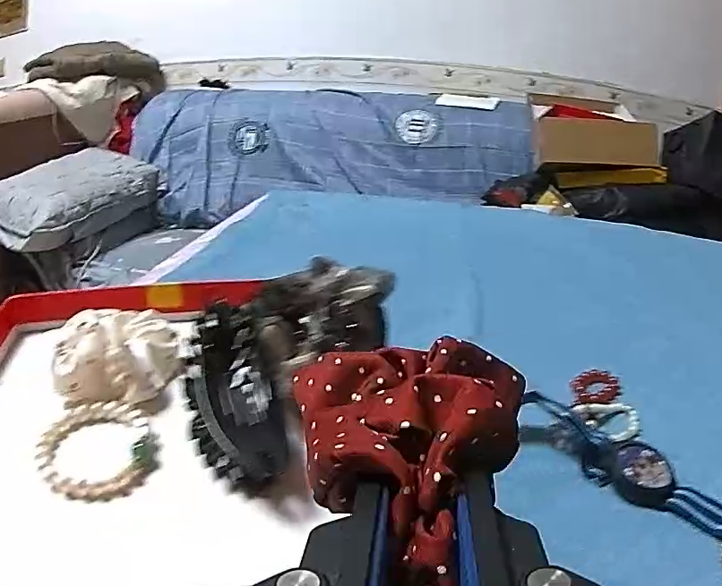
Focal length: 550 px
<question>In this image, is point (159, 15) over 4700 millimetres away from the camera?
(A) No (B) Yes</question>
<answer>(A) No</answer>
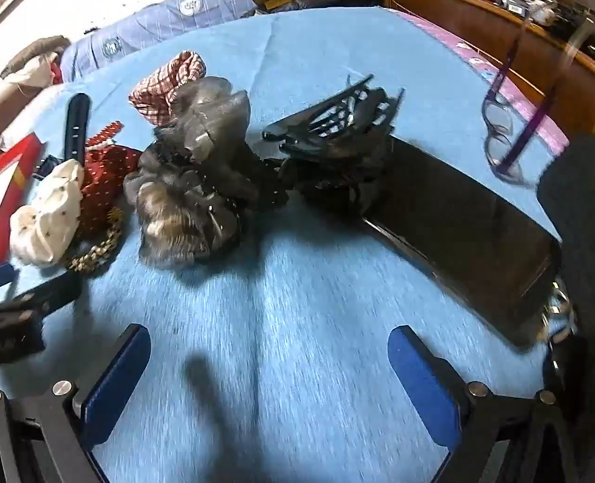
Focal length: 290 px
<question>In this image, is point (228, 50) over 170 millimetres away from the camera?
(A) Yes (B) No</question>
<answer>(A) Yes</answer>
